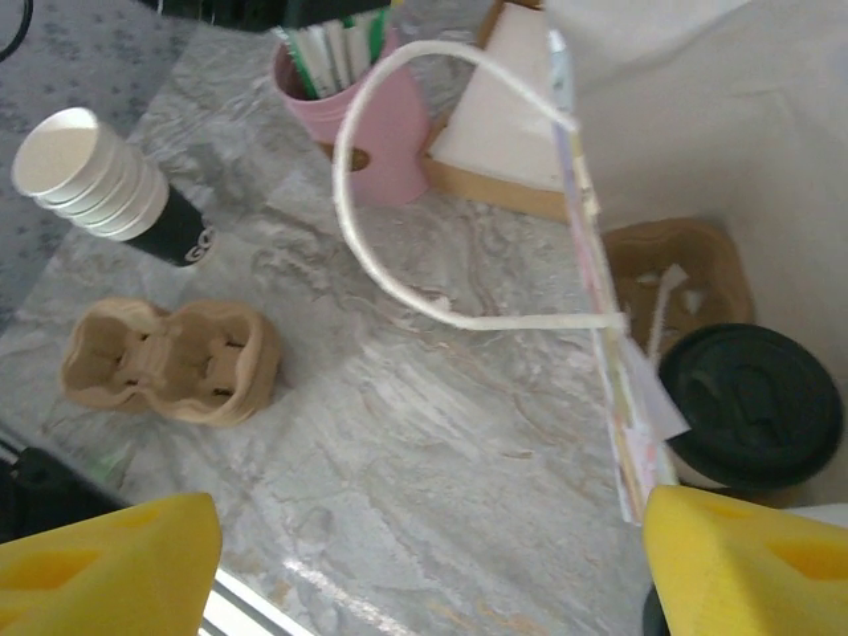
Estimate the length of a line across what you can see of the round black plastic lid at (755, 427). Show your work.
True size ≈ 8.7 cm
Endpoints: (742, 323), (764, 490)
Size in pixels = √((764 - 742)² + (490 - 323)²) = 168 px
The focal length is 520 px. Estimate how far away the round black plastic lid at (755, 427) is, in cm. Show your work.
Distance = focal length · true size / size in pixels = 520 · 8.7 / 168 = 26.9 cm
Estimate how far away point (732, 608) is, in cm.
6.9
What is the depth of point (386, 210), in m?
0.531
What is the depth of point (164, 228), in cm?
50.9
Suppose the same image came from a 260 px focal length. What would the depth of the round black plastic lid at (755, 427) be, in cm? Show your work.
Distance = focal length · true size / size in pixels = 260 · 8.7 / 168 = 13.5 cm
